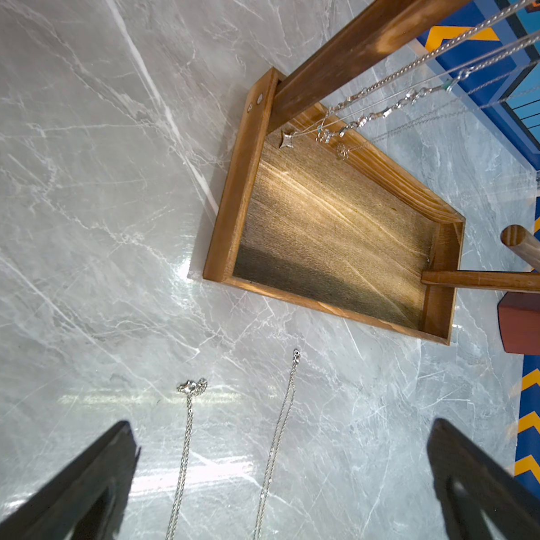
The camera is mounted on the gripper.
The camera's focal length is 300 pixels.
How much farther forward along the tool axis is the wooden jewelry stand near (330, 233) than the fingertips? roughly 21.4 centimetres
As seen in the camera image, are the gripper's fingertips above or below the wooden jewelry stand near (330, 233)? below
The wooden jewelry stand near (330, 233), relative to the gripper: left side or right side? right
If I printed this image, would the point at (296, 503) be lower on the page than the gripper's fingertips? yes
